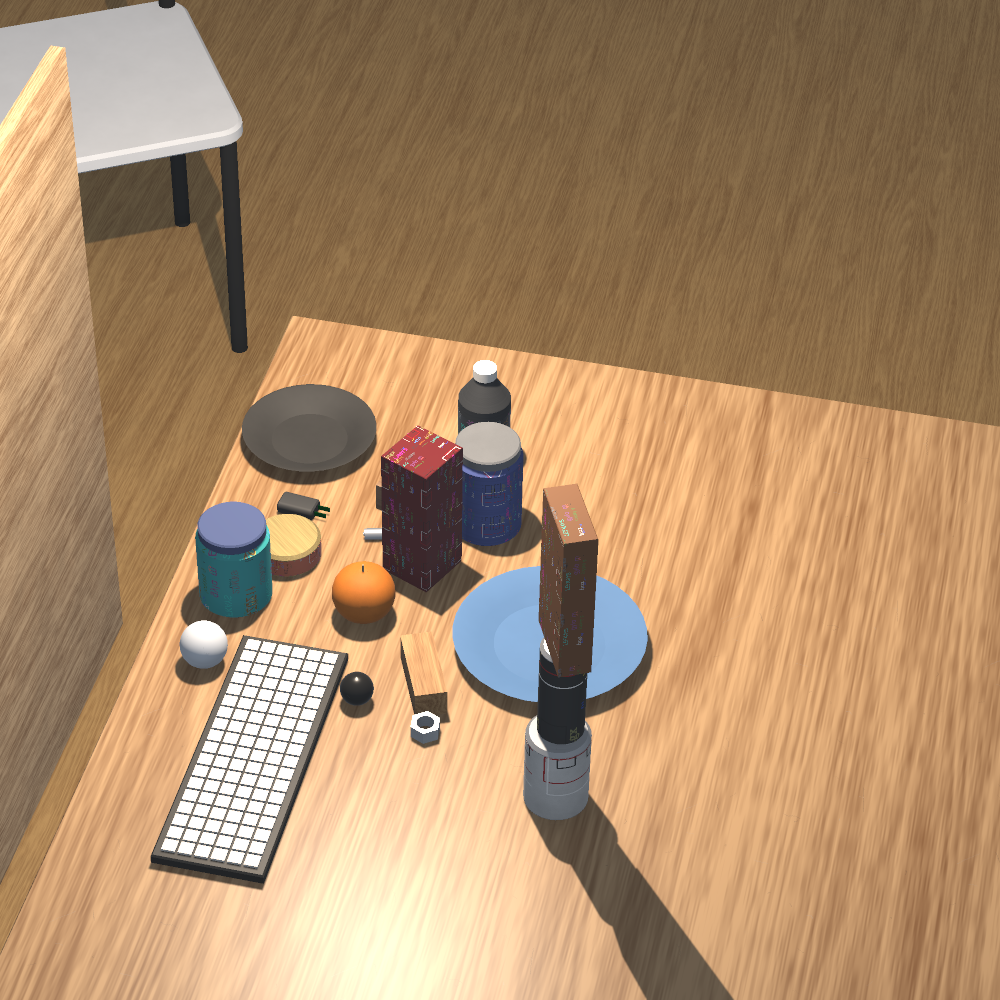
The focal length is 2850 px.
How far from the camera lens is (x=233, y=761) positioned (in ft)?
10.663

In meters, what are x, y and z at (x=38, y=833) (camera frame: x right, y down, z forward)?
(-0.659, 0.476, 4.069)

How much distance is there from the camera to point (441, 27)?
5.654 m

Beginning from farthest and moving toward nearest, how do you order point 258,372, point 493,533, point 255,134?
point 255,134 → point 258,372 → point 493,533

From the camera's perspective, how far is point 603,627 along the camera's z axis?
3.439 m

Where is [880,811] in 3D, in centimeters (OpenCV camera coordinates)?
(43.2, 35.3, 323.3)

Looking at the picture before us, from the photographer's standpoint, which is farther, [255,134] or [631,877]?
[255,134]

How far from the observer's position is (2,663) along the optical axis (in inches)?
151.48

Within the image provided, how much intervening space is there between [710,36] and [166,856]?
9.614 feet

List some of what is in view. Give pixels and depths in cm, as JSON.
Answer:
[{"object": "ball", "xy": [203, 644], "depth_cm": 334.5}, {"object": "box", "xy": [567, 579], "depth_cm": 294.5}]

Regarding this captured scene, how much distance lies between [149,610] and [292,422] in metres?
0.796

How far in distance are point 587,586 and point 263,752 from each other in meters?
0.512

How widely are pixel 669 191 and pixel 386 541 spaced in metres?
1.935

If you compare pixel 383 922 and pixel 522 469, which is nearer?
pixel 383 922

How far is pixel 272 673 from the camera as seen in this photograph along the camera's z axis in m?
3.355

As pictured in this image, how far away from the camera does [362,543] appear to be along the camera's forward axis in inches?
139.77

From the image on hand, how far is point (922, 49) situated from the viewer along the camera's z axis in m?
5.625

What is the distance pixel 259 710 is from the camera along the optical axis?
10.861 feet
